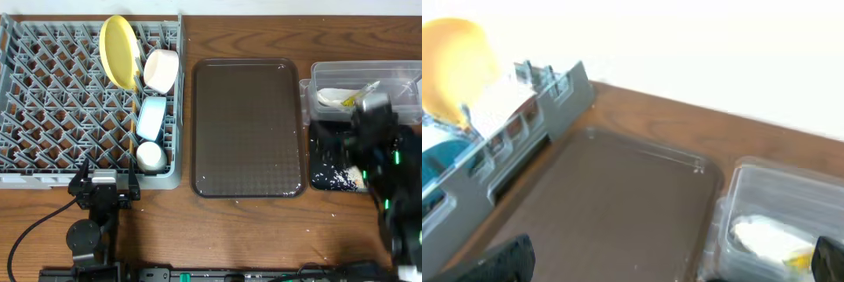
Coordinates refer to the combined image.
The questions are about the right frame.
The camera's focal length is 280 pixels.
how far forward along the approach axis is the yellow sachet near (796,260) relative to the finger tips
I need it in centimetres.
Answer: Roughly 20.0 cm
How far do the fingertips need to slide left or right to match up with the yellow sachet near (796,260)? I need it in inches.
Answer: Right 6.3 in
